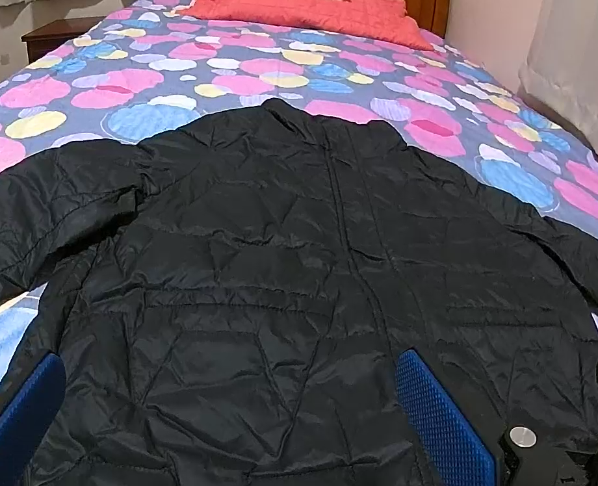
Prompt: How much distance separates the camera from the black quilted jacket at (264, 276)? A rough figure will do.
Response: Looks like 30cm.

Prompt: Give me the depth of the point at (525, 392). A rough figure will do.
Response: Looks like 27cm.

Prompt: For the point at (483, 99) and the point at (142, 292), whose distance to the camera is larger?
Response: Probably the point at (483, 99).

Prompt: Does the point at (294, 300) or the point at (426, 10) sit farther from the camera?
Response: The point at (426, 10) is farther.

